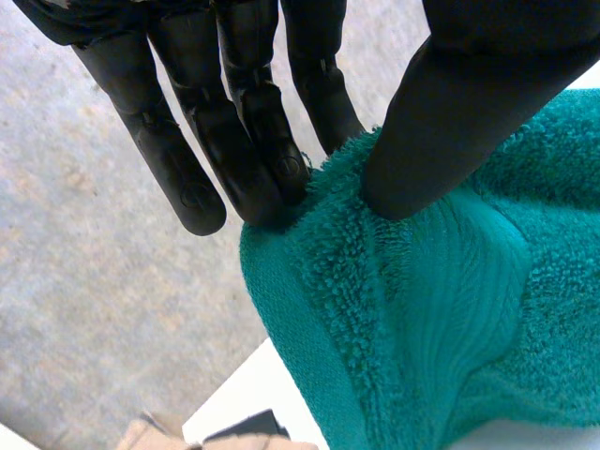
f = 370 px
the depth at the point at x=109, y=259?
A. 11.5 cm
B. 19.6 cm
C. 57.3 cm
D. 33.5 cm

C. 57.3 cm

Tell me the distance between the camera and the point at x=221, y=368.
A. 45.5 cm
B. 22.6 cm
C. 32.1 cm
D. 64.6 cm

D. 64.6 cm

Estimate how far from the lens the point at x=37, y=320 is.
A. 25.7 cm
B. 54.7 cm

B. 54.7 cm

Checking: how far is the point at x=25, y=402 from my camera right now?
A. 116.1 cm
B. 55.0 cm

B. 55.0 cm

